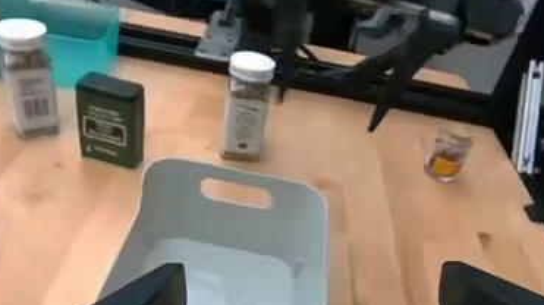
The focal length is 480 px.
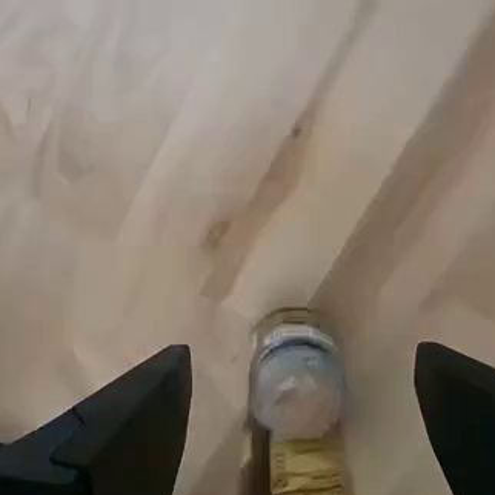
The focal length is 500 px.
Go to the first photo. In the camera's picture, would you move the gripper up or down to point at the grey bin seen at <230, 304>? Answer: Down, toward the grey bin seen at <230, 304>.
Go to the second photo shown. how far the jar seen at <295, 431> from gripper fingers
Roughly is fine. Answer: roughly 93 mm
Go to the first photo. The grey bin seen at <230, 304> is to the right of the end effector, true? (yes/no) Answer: No
